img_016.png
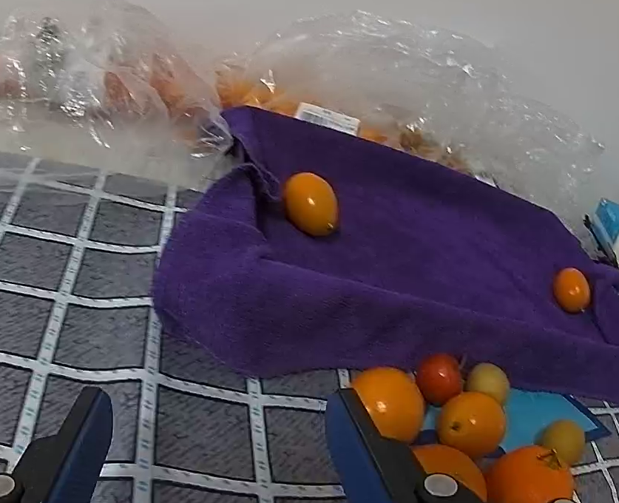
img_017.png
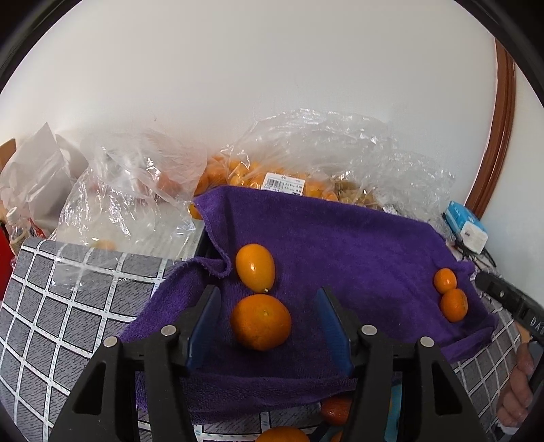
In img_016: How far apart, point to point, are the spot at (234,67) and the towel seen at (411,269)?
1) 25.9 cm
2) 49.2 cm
1
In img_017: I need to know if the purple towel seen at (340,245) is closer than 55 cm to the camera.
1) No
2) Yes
2
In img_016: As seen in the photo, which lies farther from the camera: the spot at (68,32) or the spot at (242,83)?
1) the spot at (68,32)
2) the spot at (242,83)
2
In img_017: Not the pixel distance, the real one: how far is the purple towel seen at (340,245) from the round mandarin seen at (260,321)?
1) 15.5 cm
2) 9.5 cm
1
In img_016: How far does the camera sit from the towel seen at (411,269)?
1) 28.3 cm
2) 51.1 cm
1
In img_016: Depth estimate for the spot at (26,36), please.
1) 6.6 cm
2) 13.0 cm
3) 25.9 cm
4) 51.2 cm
3
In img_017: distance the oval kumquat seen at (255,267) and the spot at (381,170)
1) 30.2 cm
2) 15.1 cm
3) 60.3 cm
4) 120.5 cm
1
